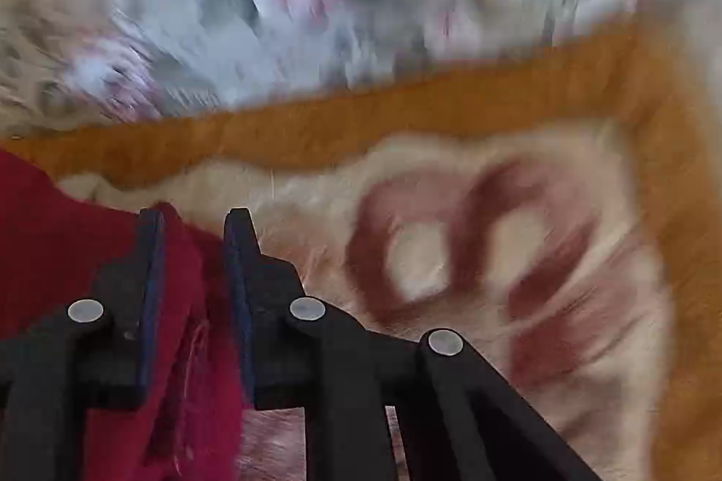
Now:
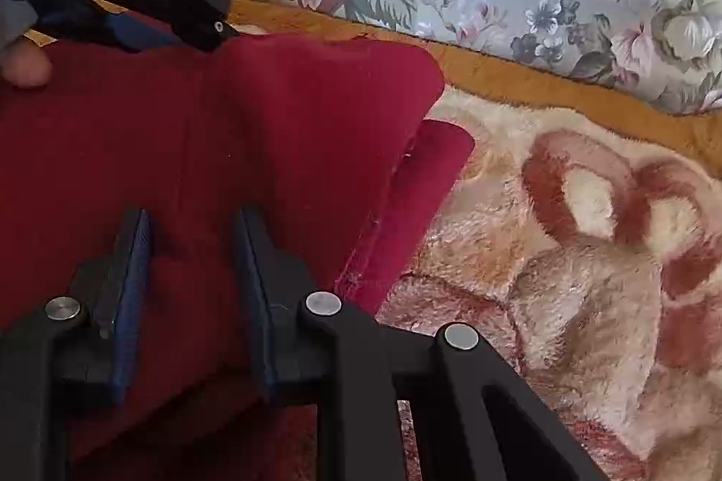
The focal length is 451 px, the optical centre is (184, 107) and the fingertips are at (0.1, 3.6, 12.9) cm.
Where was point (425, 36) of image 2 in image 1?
[238, 109]
